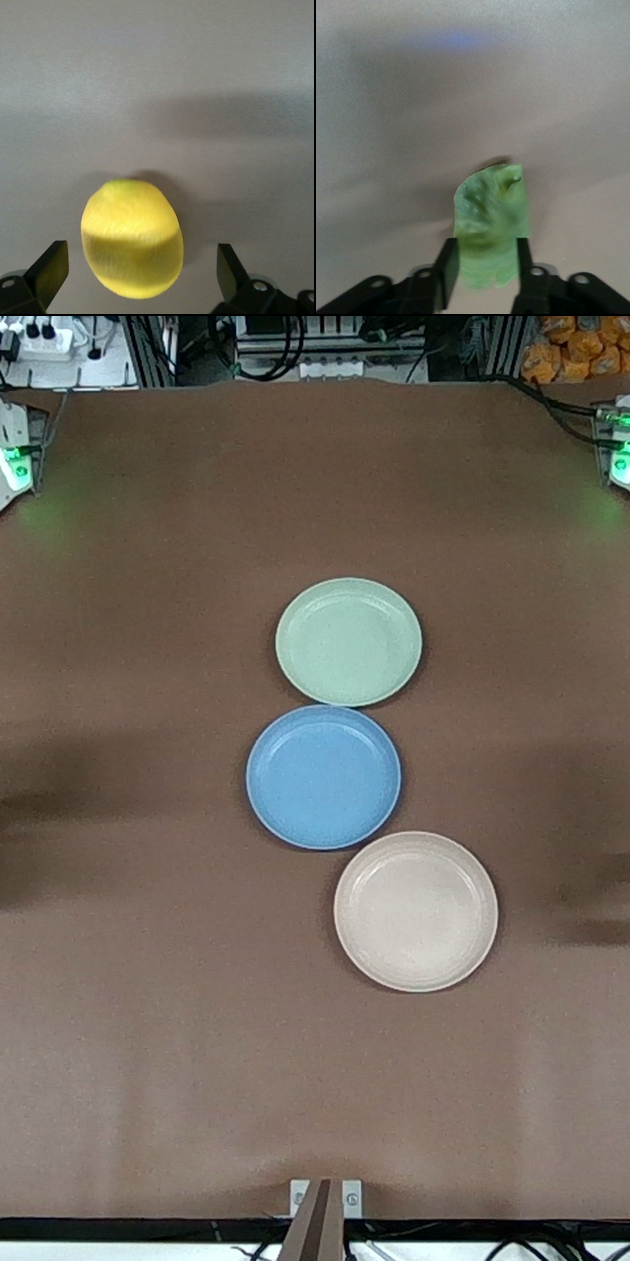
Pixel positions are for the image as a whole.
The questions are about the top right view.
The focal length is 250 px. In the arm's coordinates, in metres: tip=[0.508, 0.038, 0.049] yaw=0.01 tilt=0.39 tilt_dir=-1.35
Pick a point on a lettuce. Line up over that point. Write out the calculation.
Lettuce: pixel (492, 222)
Spot straight below the gripper: (487, 250)
Error right in the image: about 0.004 m
Error up in the image: about 0.017 m
Image right, in the arm's axes = (cos(yaw), sin(yaw)) = (cos(0.01), sin(0.01)) = (1.000, 0.010)
Image up, in the arm's axes = (-sin(yaw), cos(yaw)) = (-0.010, 1.000)
Move = error right * image right + error up * image up = 0.004 * (1.000, 0.010) + 0.017 * (-0.010, 1.000) = (0.004, 0.017) m
New position = tip + move = (0.508, 0.038) + (0.004, 0.017) = (0.512, 0.055) m
Distance to move = sqrt(0.004^2 + 0.017^2) = 0.017 m
Already lined up (within 0.02 m)? 0.017 < 0.02, so yes
